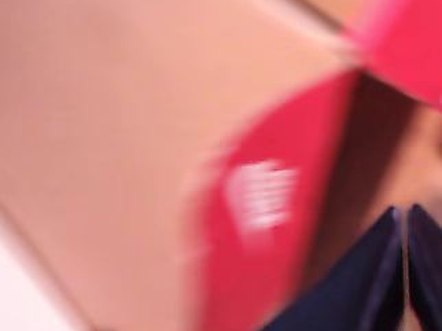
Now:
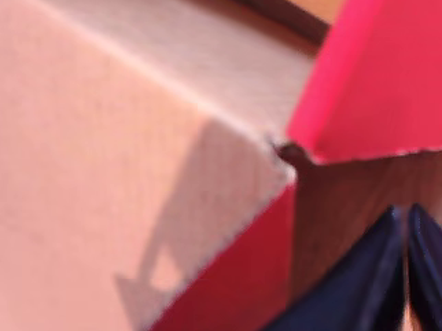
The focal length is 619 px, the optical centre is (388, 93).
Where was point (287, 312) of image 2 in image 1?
on the gripper
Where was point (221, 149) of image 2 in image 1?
[300, 48]
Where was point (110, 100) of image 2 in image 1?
[225, 22]
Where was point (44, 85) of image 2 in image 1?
[175, 15]
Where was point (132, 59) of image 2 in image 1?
out of view
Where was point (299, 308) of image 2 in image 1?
on the gripper
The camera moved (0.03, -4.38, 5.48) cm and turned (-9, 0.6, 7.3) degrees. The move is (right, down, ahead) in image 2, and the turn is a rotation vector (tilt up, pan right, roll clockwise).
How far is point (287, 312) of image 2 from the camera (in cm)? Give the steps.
Same point in image 1: it moves with the camera, so can't triangulate
Estimated depth ≈ 8.8 cm
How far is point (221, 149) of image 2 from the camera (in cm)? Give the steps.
Same point in image 1: (300, 48)
Lens distortion: small
Without the rotation = (300, 48) rotated by (9, -0.6, -7.3) degrees = (280, -39)
Disparity in y = -39 - 149 = -188 px
Pixels from centre = -39 - 93 = -132 px
Depth = (focal length * move down - pixels from centre * move ahead) / disparity = (619 * (-4.38) - (-132) * 5.48) / (-188) = (-2711.22 - (-723.36)) / (-188) = -1987.86 / (-188) = 10.6 cm
